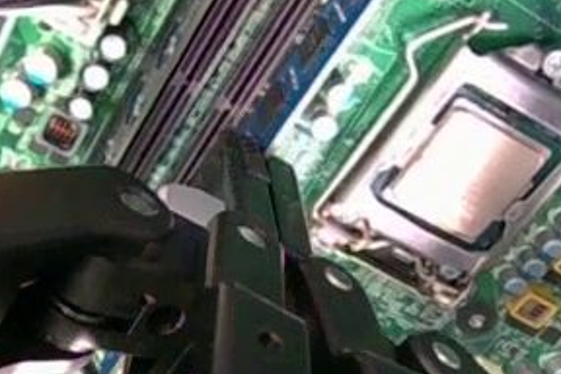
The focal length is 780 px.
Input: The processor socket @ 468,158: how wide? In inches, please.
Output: Approx. 2.6 inches
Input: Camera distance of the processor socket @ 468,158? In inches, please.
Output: Approx. 7.7 inches
